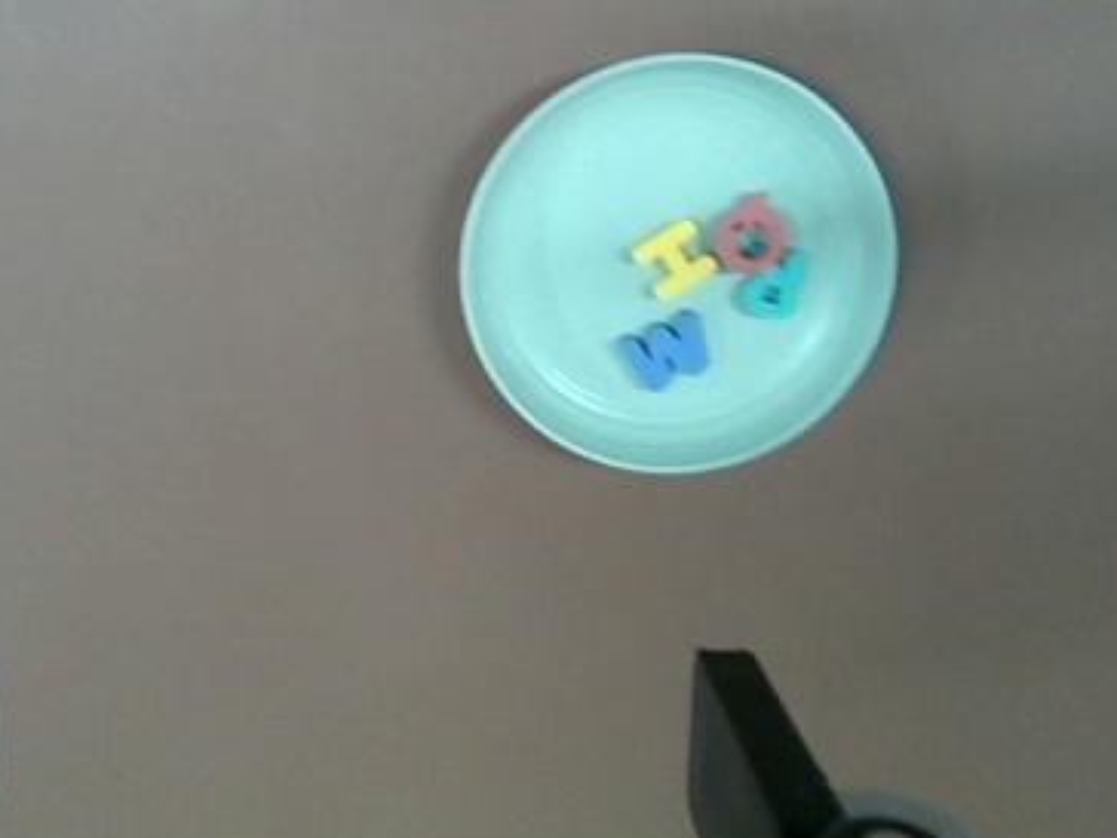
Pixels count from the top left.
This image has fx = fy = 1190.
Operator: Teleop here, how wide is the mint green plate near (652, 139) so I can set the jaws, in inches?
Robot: 7.9 in
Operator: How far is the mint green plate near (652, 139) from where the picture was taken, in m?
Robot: 0.557 m
